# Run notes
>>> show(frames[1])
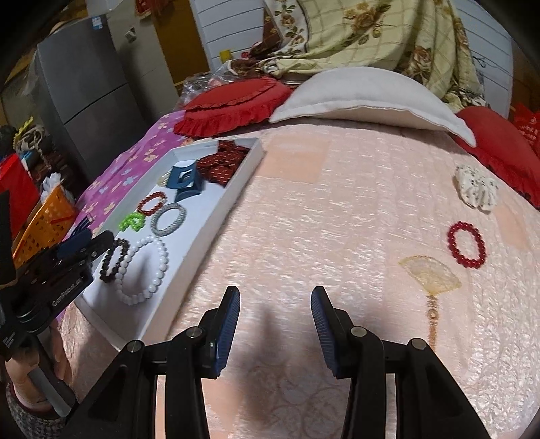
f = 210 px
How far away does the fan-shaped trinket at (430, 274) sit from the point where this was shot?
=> 15.9 cm
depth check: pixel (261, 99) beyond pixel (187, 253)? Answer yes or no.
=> Yes
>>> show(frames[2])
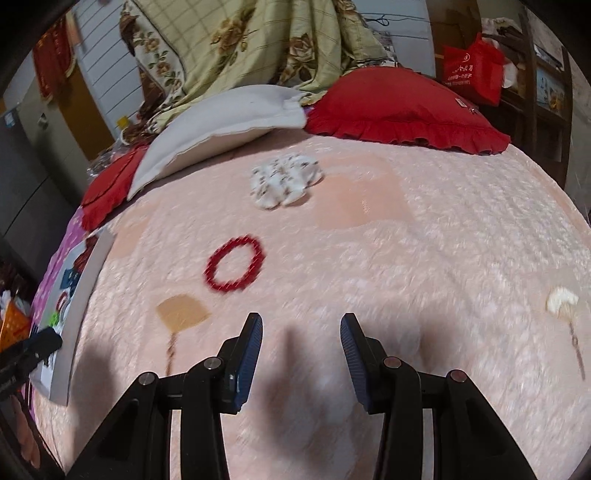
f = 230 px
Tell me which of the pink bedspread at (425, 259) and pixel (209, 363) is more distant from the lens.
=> The pink bedspread at (425, 259)
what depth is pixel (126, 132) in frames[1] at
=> 102.8 cm
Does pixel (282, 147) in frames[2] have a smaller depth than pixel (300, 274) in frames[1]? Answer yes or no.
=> No
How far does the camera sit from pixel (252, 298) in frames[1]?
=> 18.2 cm
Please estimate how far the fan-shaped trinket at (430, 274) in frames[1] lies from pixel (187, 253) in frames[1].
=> 24.0 cm
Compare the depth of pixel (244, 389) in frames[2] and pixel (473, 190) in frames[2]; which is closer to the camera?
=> Pixel (244, 389) in frames[2]
